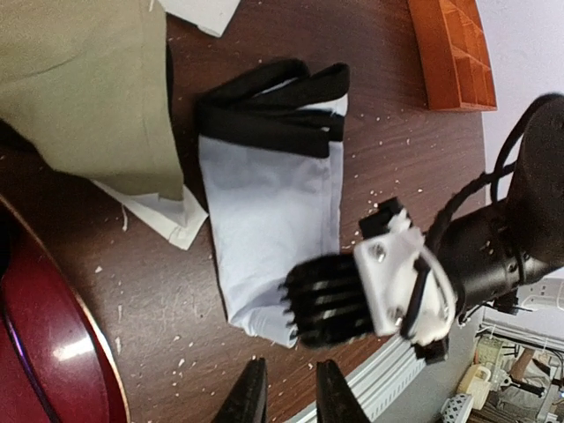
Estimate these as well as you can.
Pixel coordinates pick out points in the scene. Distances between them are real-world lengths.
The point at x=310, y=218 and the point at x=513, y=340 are 82 cm apart.
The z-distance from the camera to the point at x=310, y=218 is 22 cm.
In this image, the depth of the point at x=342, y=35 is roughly 25 cm.
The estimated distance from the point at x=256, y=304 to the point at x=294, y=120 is 13 cm.
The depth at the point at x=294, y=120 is 20 cm.
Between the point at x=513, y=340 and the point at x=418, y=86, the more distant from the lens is the point at x=513, y=340.
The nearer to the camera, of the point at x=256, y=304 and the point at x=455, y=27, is the point at x=256, y=304.
